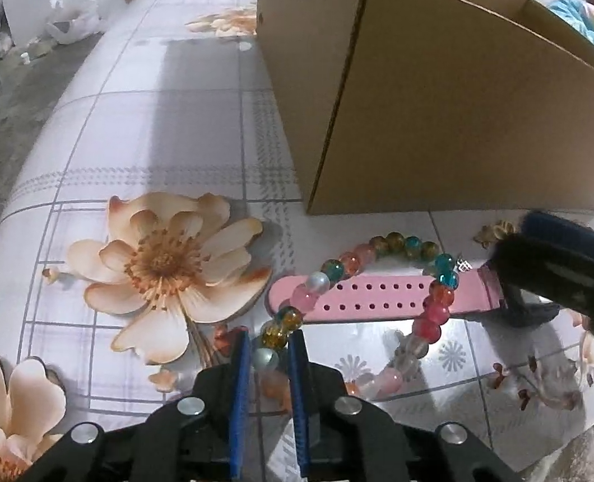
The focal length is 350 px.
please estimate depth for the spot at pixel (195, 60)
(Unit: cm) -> 23.5 centimeters
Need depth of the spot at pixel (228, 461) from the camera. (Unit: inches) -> 2.5 inches
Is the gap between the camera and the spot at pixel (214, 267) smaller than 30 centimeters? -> yes
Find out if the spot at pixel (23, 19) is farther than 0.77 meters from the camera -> yes
